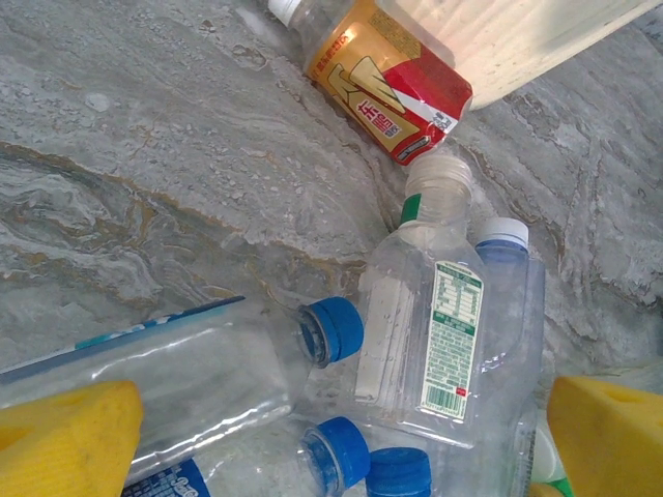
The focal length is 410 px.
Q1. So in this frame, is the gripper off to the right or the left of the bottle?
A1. right

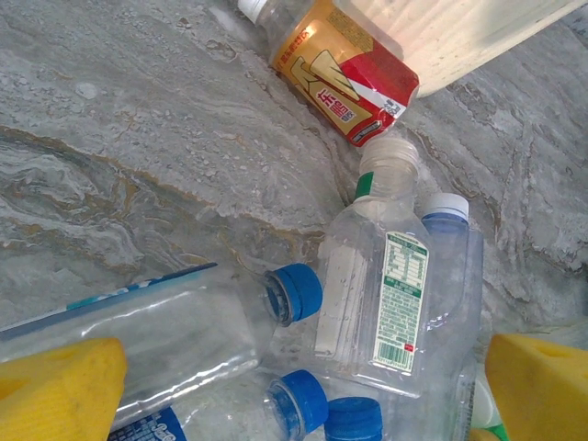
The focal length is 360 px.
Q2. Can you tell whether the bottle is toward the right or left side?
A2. left

